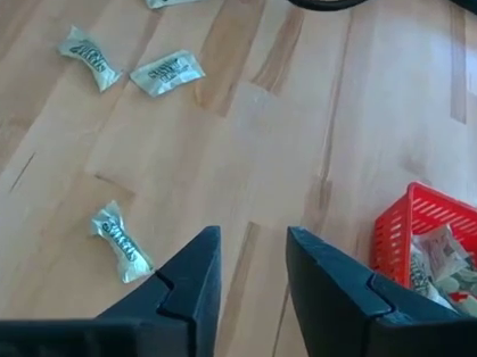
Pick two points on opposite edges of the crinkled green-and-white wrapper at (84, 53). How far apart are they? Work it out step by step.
True size ≈ 5.3 cm
Edges: (67, 38), (114, 81)
Apparent size = √((114 − 67)² + (81 − 38)²) = 64 px
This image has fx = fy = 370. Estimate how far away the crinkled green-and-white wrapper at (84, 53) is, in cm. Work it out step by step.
Depth = focal length × true size ÷ apparent size = 370 × 5.3 ÷ 64 = 30.6 cm
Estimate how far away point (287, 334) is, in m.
0.27
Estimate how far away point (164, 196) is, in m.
0.28
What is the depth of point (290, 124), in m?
0.34
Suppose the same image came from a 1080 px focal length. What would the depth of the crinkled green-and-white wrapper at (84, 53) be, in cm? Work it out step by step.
Depth = focal length × true size ÷ apparent size = 1080 × 5.3 ÷ 64 = 89.4 cm
